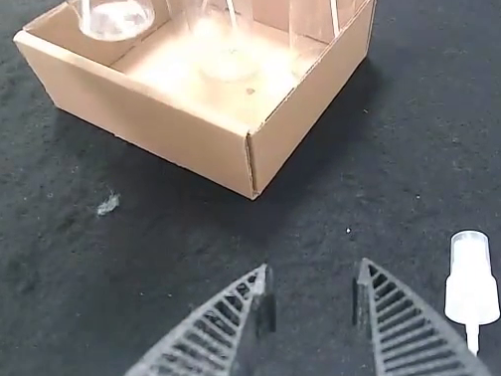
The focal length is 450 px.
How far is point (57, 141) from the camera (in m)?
0.273
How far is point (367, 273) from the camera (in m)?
0.126
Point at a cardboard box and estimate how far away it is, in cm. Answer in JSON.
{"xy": [158, 121], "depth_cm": 23.6}
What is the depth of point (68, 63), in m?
0.234
